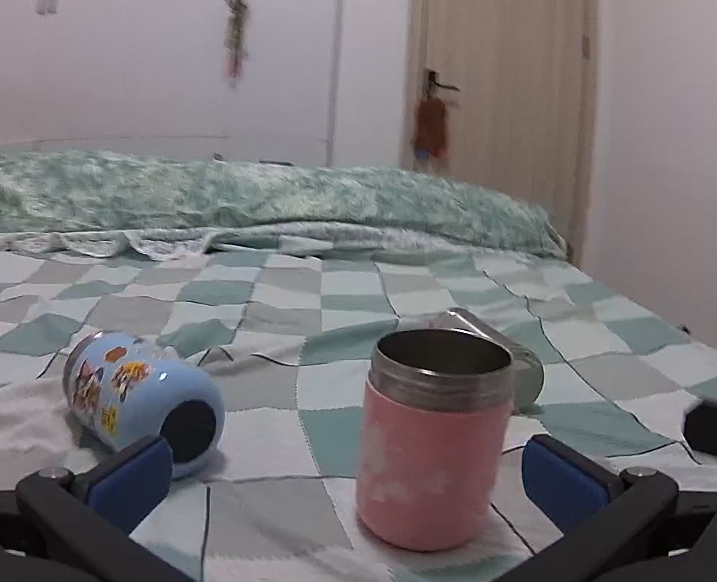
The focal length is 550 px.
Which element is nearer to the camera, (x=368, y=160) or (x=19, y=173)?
(x=19, y=173)

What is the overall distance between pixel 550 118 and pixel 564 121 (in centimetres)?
7.6

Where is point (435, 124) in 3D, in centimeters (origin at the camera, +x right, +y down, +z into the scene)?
(32.8, -71.0, 227.0)

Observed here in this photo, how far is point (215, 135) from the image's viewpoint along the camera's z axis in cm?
218.4

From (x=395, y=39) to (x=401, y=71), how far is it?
14.4 centimetres

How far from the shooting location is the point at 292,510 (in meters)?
0.319

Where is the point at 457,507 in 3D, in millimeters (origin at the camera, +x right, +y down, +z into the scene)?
(54, 118, 281)

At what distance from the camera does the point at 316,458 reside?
1.251 feet

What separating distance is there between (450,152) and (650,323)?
175.5 centimetres

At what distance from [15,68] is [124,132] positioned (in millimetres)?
642

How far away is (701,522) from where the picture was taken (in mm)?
80

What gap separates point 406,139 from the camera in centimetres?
229.8

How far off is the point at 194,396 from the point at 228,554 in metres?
0.105

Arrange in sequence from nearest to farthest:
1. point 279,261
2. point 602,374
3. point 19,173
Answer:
1. point 602,374
2. point 279,261
3. point 19,173

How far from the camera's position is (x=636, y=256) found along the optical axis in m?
2.157

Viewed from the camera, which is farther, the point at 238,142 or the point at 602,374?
the point at 238,142

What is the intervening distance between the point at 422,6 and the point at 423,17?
0.052 metres

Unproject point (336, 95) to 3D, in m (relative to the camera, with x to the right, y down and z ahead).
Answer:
(-0.091, -0.820, 2.214)

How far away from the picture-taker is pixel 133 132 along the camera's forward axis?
2.130 m

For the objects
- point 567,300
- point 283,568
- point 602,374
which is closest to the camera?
point 283,568

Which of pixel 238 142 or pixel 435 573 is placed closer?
pixel 435 573

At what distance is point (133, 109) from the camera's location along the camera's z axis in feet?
6.908

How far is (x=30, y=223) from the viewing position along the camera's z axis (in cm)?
102.8
